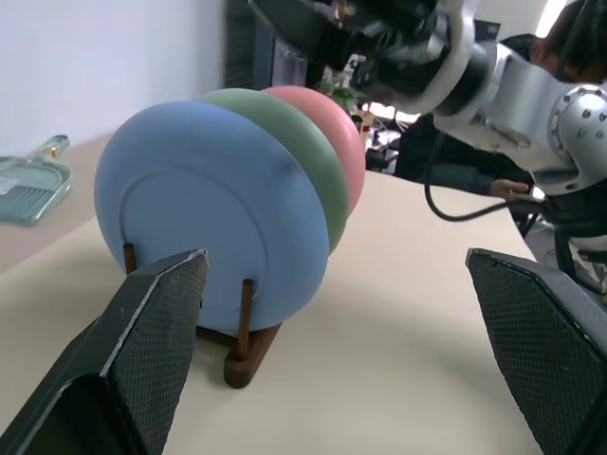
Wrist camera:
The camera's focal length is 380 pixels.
The camera is separated from the spot at pixel 582,233 by 10.9 inches.
The camera is separated from the spot at pixel 313,195 by 9.2 inches.
Of the two, the spot at pixel 340,63 and the spot at pixel 578,216, the one nearest the camera is the spot at pixel 340,63.
Measured in 3D, the distance from the spot at pixel 151,237 to the spot at pixel 313,195 is 4.8 inches.
